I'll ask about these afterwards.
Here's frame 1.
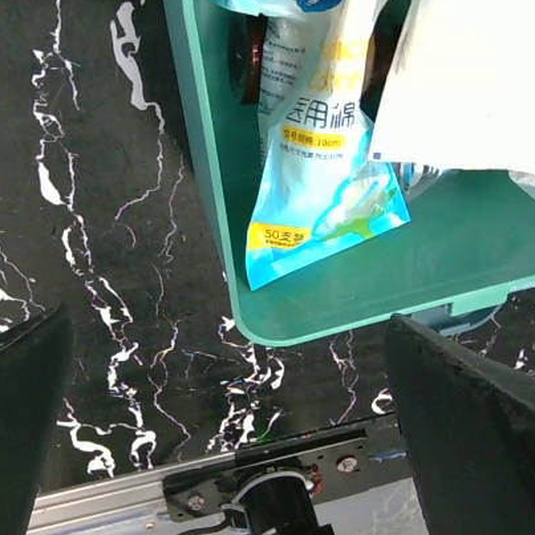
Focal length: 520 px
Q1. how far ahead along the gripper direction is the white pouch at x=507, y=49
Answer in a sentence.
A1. Counting only the direction the gripper points, the white pouch at x=507, y=49 is ahead of the jaw tips by 10.4 cm.

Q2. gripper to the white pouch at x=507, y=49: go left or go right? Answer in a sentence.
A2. Aligning the TCP with the white pouch at x=507, y=49 requires a shift to the right.

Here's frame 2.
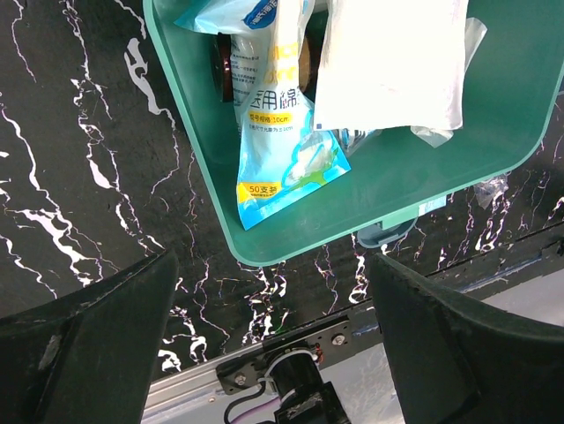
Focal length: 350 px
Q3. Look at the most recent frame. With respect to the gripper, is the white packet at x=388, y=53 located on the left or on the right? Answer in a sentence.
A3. To bring the tool in line with the white packet at x=388, y=53, nudge it right.

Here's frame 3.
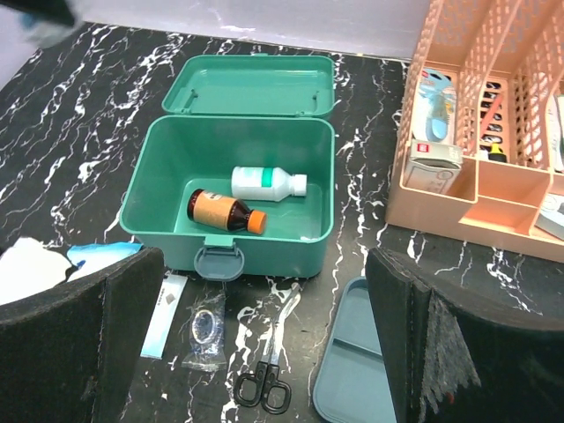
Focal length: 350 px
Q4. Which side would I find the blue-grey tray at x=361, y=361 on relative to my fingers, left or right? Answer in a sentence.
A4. Relative to the end effector, the blue-grey tray at x=361, y=361 falls on the right.

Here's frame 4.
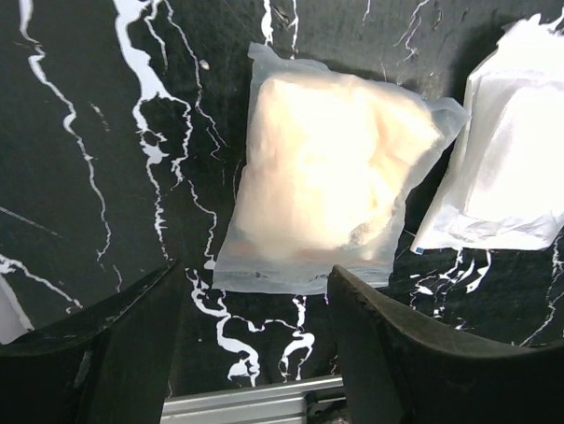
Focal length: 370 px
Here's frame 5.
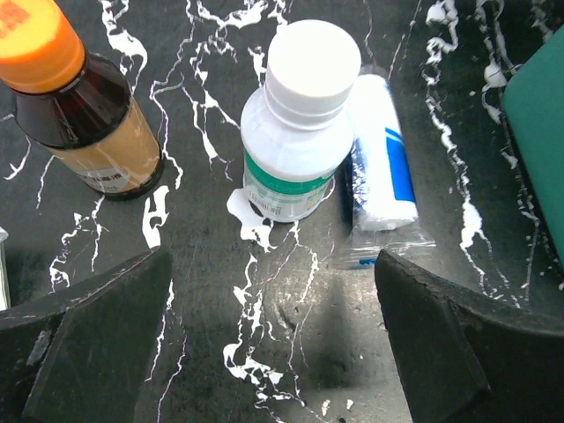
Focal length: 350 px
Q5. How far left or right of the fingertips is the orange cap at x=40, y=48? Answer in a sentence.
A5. I need to move sideways to line up with the orange cap at x=40, y=48, and the move is 6.9 cm left.

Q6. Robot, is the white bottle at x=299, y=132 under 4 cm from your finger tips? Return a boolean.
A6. False

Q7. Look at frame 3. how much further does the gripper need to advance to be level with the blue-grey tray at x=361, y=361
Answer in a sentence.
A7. Counting only the direction the gripper points, the blue-grey tray at x=361, y=361 is ahead of the jaw tips by 3.5 cm.

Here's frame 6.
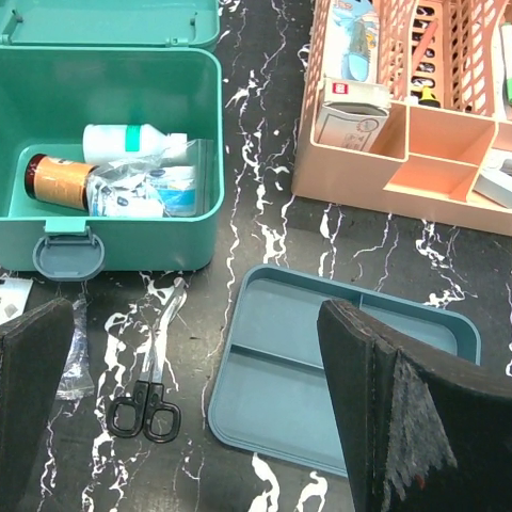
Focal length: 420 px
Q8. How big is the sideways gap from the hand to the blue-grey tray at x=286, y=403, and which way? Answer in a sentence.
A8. The left/right gap between the gripper fingers and the blue-grey tray at x=286, y=403 measures 6.9 cm right.

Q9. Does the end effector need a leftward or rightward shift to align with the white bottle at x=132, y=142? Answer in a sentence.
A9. To reach the white bottle at x=132, y=142, the hand has to go left.

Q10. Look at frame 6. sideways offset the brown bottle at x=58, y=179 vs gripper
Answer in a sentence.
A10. Centering the tool tip on the brown bottle at x=58, y=179 calls for a sideways translation of 13.3 cm left.

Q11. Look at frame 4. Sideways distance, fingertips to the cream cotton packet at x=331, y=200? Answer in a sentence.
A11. With respect to the gripper tips, the lateral displacement of the cream cotton packet at x=331, y=200 is 3.3 cm right.

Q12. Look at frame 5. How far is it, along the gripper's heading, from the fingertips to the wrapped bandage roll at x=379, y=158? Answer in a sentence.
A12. The remaining forward travel before the fingers are even with the wrapped bandage roll at x=379, y=158 is 5.2 cm.

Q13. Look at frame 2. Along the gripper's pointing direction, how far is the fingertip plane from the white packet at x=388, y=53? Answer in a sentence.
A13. The white packet at x=388, y=53 lies ahead of the gripper tips, along the gripper axis, by 11.1 cm.

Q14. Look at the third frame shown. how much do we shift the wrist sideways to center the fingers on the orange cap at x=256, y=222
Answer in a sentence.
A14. The off-center distance of the orange cap at x=256, y=222 from the gripper centerline is 2.1 cm left.

